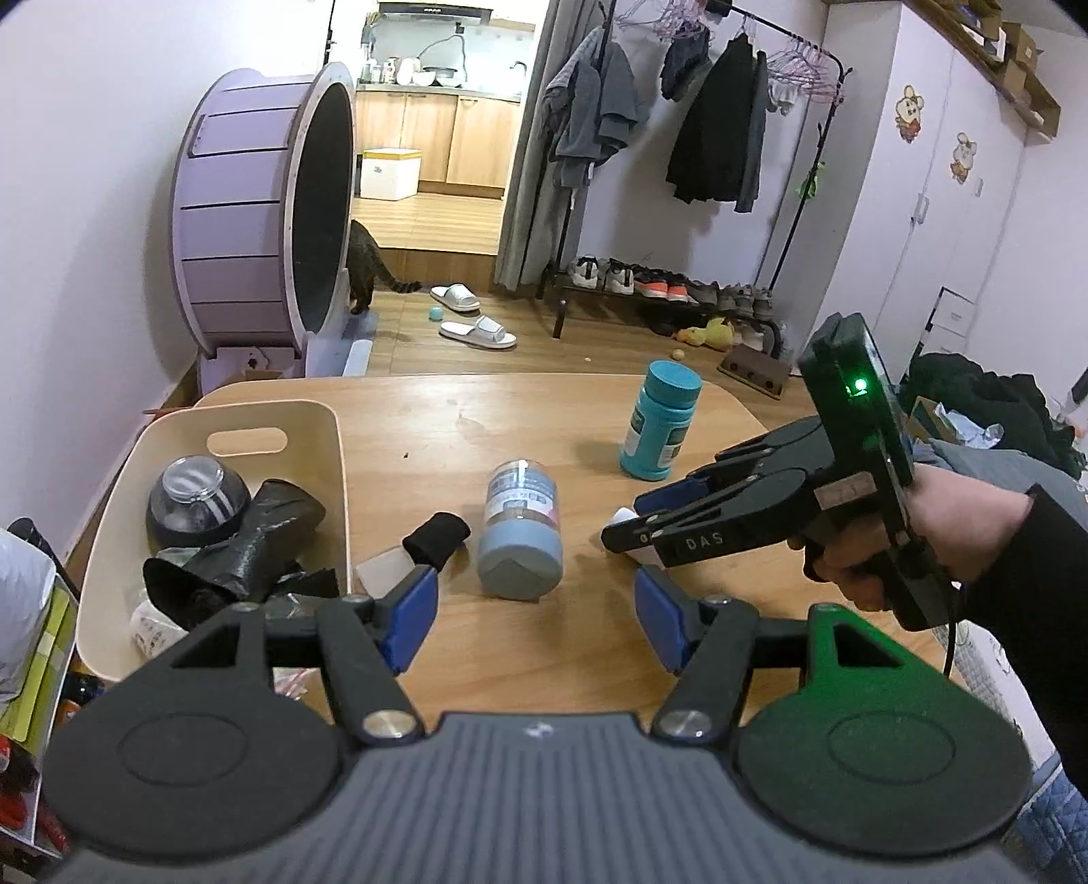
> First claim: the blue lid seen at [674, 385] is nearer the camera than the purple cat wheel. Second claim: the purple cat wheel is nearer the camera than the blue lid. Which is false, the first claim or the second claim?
the second claim
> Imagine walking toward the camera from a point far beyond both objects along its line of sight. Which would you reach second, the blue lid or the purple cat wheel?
the blue lid
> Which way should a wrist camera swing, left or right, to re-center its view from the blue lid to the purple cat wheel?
left
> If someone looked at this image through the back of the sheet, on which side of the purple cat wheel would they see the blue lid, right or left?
left
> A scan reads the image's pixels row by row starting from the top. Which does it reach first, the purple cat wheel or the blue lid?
the purple cat wheel
